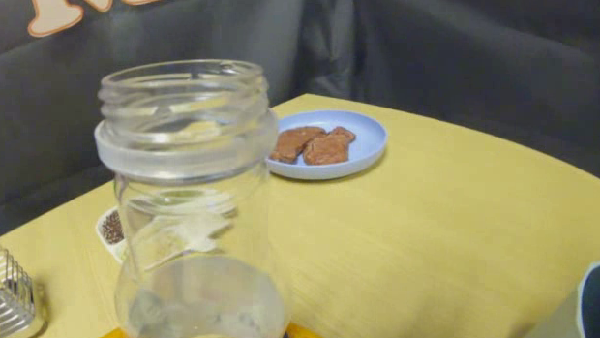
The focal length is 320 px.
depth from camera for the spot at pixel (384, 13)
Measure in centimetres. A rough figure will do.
98 centimetres.
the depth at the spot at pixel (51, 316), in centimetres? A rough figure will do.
19 centimetres.
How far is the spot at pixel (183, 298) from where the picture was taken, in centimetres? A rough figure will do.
8 centimetres.
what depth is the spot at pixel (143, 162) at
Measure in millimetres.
61 millimetres.
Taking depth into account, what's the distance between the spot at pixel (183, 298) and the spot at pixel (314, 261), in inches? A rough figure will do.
8 inches.
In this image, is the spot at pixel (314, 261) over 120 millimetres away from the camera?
Yes.
